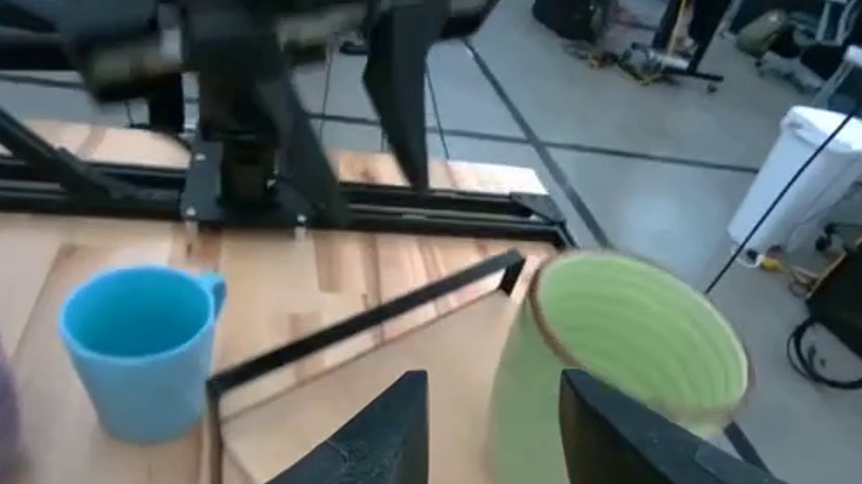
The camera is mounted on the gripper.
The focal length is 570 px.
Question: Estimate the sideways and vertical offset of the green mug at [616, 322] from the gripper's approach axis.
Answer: The gripper should go 0.066 metres right and 0.047 metres down.

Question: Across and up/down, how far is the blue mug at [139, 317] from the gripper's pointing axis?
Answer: Aligning the claw with the blue mug at [139, 317] in the gripper frame takes 0.230 metres left and 0.100 metres down.

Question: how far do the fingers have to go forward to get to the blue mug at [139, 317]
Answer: Roughly 0.272 metres ahead of the tips.

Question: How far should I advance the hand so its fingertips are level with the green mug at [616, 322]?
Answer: I'd say 0.140 metres.

